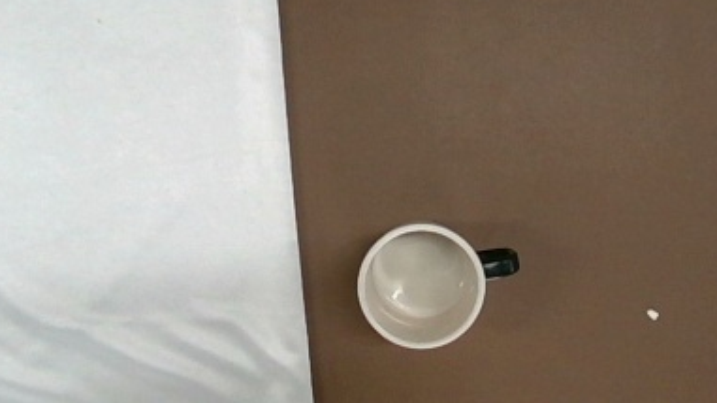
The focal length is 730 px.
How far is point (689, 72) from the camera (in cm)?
60.9
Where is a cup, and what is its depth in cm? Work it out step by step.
Location: (422, 281)
Edges: (412, 347), (451, 231)
Apparent span = √((451 − 412)² + (347 − 231)²) = 122 px
True span ≈ 10.1 cm
Depth = focal length × true span / apparent span = 730 × 10.1 / 122 = 60.4 cm
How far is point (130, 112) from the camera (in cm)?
60.7
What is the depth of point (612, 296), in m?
0.633
